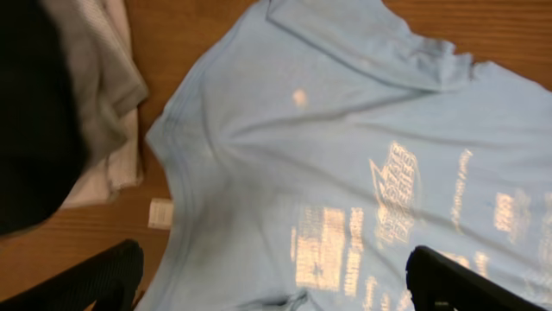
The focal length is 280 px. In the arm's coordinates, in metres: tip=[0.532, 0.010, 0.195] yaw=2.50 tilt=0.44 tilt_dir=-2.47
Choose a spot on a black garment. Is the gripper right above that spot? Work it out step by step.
Black garment: pixel (43, 154)
Where the gripper would land: (253, 182)
Error right in the image ≈ -0.146 m
Error up in the image ≈ 0.030 m
Image right, in the arm's axes = (cos(yaw), sin(yaw)) = (cos(2.50), sin(2.50)) = (-0.801, 0.598)
Image up, in the arm's axes = (-sin(yaw), cos(yaw)) = (-0.598, -0.801)
Move = error right × image right + error up × image up = -0.146 × (-0.801, 0.598) + 0.030 × (-0.598, -0.801) = (0.099, -0.111) m
Goal = tip + move = (0.532, 0.010) + (0.099, -0.111) = (0.631, -0.101) m
Length of the move = √(0.099² + (-0.111)²) = 0.149 m
Lined up (within 0.02 m)? 0.149 ≥ 0.02, so no
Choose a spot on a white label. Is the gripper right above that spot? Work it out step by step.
White label: pixel (161, 206)
Where the gripper would land: (253, 182)
Error right in the image ≈ -0.094 m
Error up in the image ≈ -0.025 m
Image right, in the arm's axes = (cos(yaw), sin(yaw)) = (cos(2.50), sin(2.50)) = (-0.801, 0.598)
Image up, in the arm's axes = (-sin(yaw), cos(yaw)) = (-0.598, -0.801)
Move = error right × image right + error up × image up = -0.094 × (-0.801, 0.598) + (-0.025) × (-0.598, -0.801) = (0.090, -0.036) m
Goal = tip + move = (0.532, 0.010) + (0.090, -0.036) = (0.622, -0.026) m
Length of the move = √(0.090² + (-0.036)²) = 0.097 m
Lined up (within 0.02 m)? 0.097 ≥ 0.02, so no
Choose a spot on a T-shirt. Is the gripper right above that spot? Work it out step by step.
T-shirt: pixel (351, 147)
Where the gripper would land: (253, 182)
Error right in the image ≈ 0.106 m
Error up in the image ≈ 0.038 m
Image right, in the arm's axes = (cos(yaw), sin(yaw)) = (cos(2.50), sin(2.50)) = (-0.801, 0.598)
Image up, in the arm's axes = (-sin(yaw), cos(yaw)) = (-0.598, -0.801)
Move = error right × image right + error up × image up = 0.106 × (-0.801, 0.598) + 0.038 × (-0.598, -0.801) = (-0.108, 0.033) m
Goal = tip + move = (0.532, 0.010) + (-0.108, 0.033) = (0.424, 0.043) m
Length of the move = √((-0.108)² + 0.033²) = 0.113 m
Lined up (within 0.02 m)? 0.113 ≥ 0.02, so no
